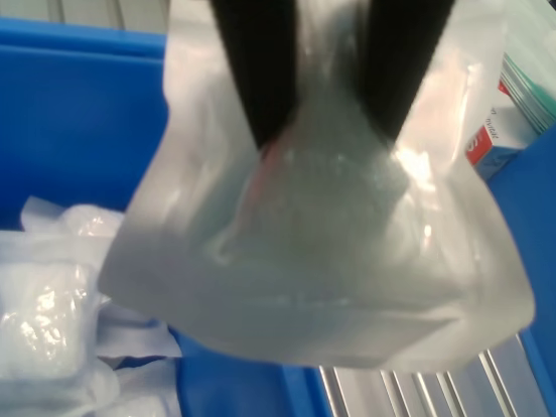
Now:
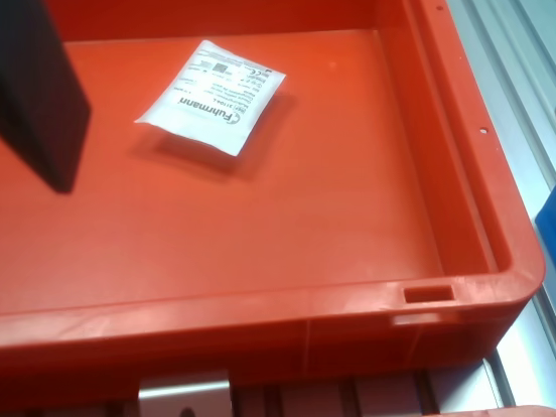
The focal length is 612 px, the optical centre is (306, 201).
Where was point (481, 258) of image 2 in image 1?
out of view
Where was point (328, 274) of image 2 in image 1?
out of view
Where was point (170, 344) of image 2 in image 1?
out of view
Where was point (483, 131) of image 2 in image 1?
out of view
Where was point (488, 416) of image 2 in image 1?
out of view
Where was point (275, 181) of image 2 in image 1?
out of view
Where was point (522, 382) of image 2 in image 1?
out of view
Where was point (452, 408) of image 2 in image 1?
out of view
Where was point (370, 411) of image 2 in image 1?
out of view
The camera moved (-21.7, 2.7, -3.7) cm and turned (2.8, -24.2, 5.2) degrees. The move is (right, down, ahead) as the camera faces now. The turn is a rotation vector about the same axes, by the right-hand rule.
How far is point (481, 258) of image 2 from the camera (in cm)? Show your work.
Same point in image 1: out of view, so can't triangulate
Depth by eye ≈ 30.7 cm
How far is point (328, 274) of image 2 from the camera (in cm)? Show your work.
Same point in image 1: out of view, so can't triangulate
Depth by eye ≈ 36.2 cm
